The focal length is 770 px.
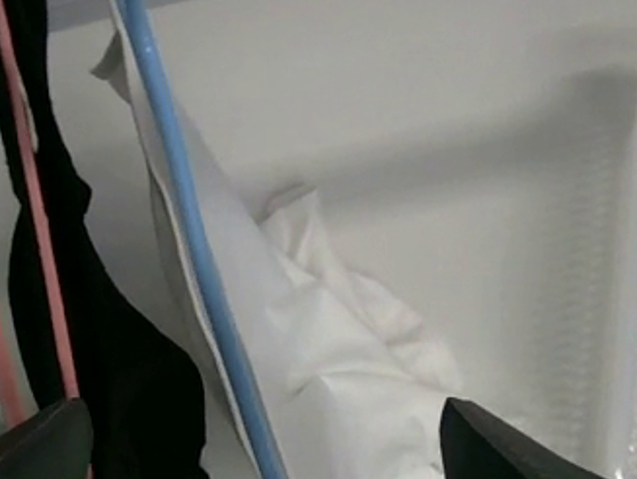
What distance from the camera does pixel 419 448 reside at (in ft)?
1.713

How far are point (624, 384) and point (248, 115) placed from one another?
338mm

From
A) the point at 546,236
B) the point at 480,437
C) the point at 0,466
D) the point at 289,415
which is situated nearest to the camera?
the point at 0,466

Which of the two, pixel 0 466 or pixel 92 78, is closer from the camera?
pixel 0 466

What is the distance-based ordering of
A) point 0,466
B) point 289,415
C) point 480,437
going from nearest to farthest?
point 0,466
point 480,437
point 289,415

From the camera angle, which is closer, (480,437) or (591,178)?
(480,437)

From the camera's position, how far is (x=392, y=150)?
60.2 cm

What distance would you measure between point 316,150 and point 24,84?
333mm

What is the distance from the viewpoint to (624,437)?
0.531 metres

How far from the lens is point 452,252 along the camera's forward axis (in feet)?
1.898

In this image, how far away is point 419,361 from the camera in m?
0.545

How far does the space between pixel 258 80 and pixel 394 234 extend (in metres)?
0.162

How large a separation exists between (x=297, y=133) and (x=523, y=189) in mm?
178

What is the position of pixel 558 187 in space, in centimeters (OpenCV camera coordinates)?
(18.4, -3.8, 60.7)

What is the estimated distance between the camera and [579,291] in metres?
0.579

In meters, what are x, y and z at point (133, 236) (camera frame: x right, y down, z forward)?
(-0.135, -0.002, 0.554)

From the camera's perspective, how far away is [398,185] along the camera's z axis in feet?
1.944

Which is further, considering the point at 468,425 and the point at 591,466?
the point at 591,466

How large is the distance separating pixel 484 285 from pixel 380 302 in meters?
0.079

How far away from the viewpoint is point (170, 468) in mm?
470

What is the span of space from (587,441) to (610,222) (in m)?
0.169

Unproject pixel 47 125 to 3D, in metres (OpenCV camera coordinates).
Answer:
(-0.103, -0.043, 0.291)

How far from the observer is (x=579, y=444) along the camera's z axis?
53.7cm
